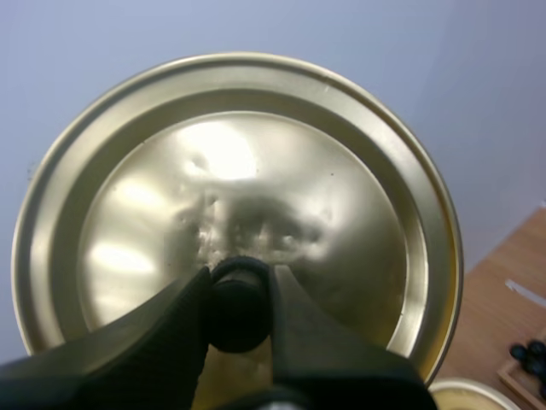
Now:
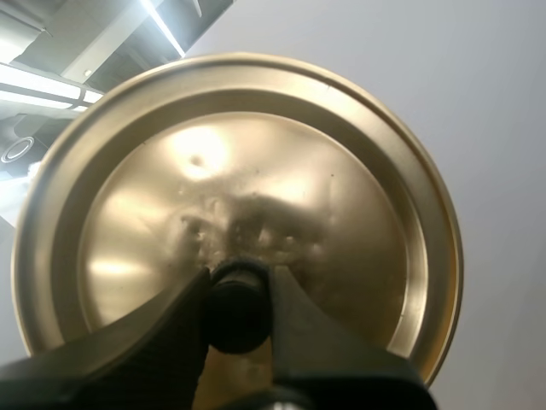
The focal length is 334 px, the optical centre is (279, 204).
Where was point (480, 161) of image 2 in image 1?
[338, 54]
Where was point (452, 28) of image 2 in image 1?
out of view
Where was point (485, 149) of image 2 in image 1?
[343, 40]
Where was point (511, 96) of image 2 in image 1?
out of view
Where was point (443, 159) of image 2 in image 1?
[295, 43]
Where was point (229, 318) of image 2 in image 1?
moved
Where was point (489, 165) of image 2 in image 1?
[347, 62]
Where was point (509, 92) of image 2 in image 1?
out of view
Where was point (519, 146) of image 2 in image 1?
[380, 45]
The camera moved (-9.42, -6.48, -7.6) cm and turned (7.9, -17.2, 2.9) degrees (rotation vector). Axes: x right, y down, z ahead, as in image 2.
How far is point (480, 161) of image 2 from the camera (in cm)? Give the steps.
Match in image 1: (338, 54)
Lens distortion: small
Corrected for the turn = (338, 54) rotated by (-7.9, 17.2, -2.9) degrees = (437, 89)
Parallax in y = 89 - 161 = -72 px
Pixels from centre = 89 - 204 = -115 px
Depth = (focal length × move down - pixels from centre × move ahead) / parallax = (334 × (-6.48) - (-115) × (-7.6)) / (-72) = (-2164.32 - 874) / (-72) = -3038.32 / (-72) = 42.2 cm
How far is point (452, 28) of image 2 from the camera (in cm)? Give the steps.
Match in image 1: out of view, so can't triangulate
Depth ≈ 39.1 cm
